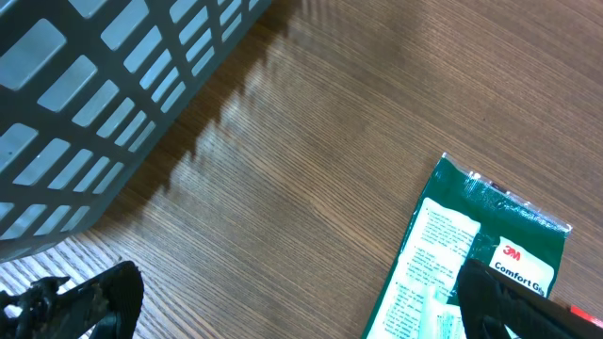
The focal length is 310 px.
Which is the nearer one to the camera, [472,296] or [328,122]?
[472,296]

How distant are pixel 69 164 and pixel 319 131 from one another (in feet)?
0.623

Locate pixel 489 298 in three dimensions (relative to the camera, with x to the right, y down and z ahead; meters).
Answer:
(0.047, 0.032, 0.076)

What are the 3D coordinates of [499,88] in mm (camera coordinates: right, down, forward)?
(200, -82, 308)

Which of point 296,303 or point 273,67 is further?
point 273,67

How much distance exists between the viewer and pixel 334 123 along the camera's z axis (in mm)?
288

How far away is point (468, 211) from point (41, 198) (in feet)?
0.999

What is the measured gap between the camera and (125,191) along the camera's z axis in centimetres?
26.2

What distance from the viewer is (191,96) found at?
10.38 inches

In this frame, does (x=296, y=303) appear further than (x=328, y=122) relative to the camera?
No

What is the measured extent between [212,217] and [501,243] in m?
0.250

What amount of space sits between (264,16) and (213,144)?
142 millimetres

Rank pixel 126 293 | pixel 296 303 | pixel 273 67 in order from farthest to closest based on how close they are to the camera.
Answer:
pixel 273 67 → pixel 296 303 → pixel 126 293

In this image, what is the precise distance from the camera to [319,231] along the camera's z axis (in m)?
0.266

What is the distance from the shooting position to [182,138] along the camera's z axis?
0.902ft

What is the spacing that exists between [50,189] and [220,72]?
0.574ft

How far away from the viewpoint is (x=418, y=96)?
299 mm

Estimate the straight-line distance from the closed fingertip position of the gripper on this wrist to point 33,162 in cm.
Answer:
13.7

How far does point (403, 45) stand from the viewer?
31.0 centimetres

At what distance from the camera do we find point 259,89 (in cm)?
29.0

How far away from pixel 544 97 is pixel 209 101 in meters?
0.334

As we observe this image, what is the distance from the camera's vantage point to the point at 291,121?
28.5 centimetres

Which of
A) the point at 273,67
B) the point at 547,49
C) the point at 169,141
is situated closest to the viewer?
the point at 169,141

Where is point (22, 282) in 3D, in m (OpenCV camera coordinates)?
(-0.224, 0.090, 0.243)

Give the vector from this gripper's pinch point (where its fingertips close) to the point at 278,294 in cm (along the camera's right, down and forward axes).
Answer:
(-1.9, 6.9, 15.8)

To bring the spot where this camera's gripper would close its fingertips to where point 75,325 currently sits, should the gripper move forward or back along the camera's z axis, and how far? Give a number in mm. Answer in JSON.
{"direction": "back", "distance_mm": 31}

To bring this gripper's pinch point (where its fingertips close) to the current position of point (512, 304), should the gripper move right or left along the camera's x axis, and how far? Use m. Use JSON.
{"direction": "right", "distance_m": 0.049}
